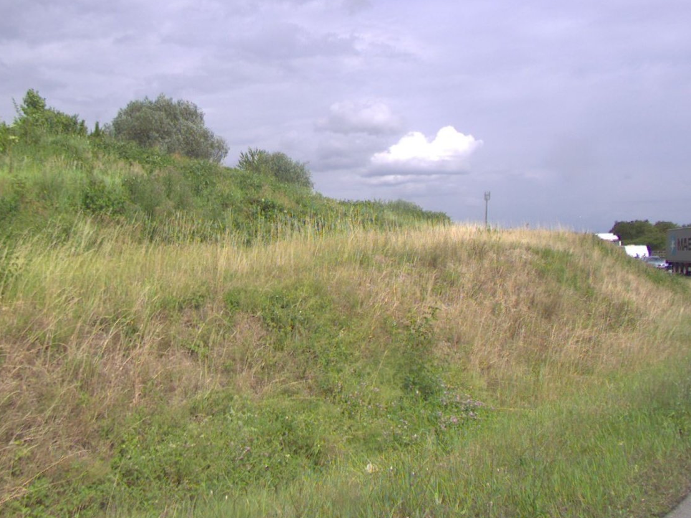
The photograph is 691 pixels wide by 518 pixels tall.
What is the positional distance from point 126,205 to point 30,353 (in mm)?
9783

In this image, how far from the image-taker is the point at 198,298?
7.48 meters

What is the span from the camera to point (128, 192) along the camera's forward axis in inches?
603

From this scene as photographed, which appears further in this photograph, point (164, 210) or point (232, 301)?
point (164, 210)

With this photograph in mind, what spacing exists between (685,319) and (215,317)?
17259 mm

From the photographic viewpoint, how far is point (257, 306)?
25.9 feet

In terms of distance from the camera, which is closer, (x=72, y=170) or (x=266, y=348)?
(x=266, y=348)

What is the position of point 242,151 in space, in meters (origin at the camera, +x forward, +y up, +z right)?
(67.43, 11.41, -11.48)

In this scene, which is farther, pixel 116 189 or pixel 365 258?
pixel 116 189

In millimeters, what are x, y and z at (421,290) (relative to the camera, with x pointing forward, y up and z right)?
(11440, -545, 1322)

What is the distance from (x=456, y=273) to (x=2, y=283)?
8.73 meters

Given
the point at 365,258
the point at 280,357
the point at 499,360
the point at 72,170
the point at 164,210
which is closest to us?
the point at 280,357

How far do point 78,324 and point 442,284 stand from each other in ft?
25.4

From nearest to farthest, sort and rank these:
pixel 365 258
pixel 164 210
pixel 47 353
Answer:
pixel 47 353 < pixel 365 258 < pixel 164 210

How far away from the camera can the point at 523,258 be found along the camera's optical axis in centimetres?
1676

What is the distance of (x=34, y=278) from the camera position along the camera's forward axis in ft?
23.3

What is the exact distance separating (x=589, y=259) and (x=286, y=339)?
53.7ft

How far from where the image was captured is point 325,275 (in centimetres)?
1005

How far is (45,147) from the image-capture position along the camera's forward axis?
66.9 feet

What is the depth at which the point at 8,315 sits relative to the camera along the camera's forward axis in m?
5.46

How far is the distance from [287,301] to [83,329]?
10.2 feet

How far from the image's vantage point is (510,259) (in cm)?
1634

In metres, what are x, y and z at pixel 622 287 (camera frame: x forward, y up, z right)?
(20.39, -0.84, 8.36)
